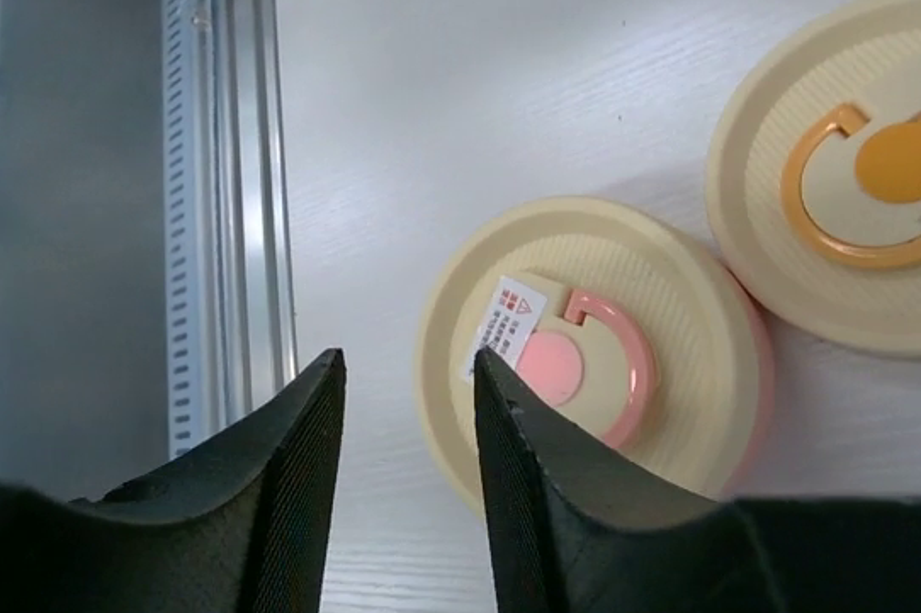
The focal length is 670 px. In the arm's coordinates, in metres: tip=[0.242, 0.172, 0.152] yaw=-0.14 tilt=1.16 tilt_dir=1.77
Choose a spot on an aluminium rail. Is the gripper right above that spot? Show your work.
Aluminium rail: at (226, 170)
Where the gripper would land: (559, 374)
Error right in the image ≈ -0.272 m
Error up in the image ≈ 0.141 m
Image right, in the arm's axes = (cos(yaw), sin(yaw)) = (cos(-0.14), sin(-0.14)) = (0.990, -0.140)
Image up, in the arm's axes = (-sin(yaw), cos(yaw)) = (0.140, 0.990)
Move = error right × image right + error up × image up = -0.272 × (0.990, -0.140) + 0.141 × (0.140, 0.990) = (-0.250, 0.178) m
Goal = tip + move = (0.242, 0.172) + (-0.250, 0.178) = (-0.008, 0.350) m
Length of the move = √((-0.250)² + 0.178²) = 0.307 m
Lined up (within 0.02 m)? 0.307 ≥ 0.02, so no
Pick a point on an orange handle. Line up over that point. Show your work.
Orange handle: at (809, 211)
Where the gripper would land: (559, 374)
Error right in the image ≈ 0.069 m
Error up in the image ≈ 0.052 m
Image right, in the arm's axes = (cos(yaw), sin(yaw)) = (cos(-0.14), sin(-0.14)) = (0.990, -0.140)
Image up, in the arm's axes = (-sin(yaw), cos(yaw)) = (0.140, 0.990)
Move = error right × image right + error up × image up = 0.069 × (0.990, -0.140) + 0.052 × (0.140, 0.990) = (0.076, 0.042) m
Goal = tip + move = (0.242, 0.172) + (0.076, 0.042) = (0.318, 0.214) m
Length of the move = √(0.076² + 0.042²) = 0.087 m
Lined up before the move (within 0.02 m)? 0.087 ≥ 0.02, so no
